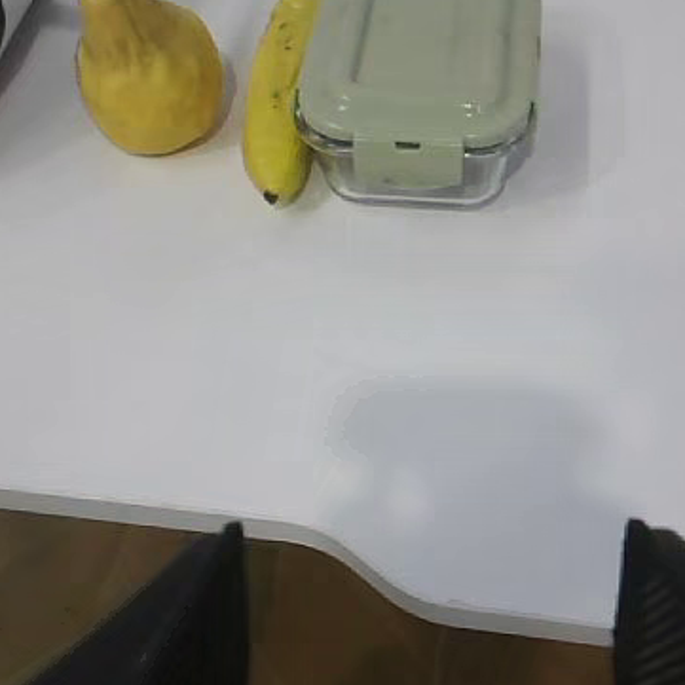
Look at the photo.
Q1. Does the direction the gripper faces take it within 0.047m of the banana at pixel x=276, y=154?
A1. No

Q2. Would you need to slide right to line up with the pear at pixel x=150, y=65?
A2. No

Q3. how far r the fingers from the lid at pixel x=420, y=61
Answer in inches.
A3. Approx. 13.7in

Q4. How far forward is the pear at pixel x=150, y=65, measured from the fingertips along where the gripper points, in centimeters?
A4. Approx. 37.4cm

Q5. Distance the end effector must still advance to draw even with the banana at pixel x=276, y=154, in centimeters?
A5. Approx. 34.5cm

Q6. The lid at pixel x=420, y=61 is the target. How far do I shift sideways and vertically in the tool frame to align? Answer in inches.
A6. Right 0.1in, then up 1.4in

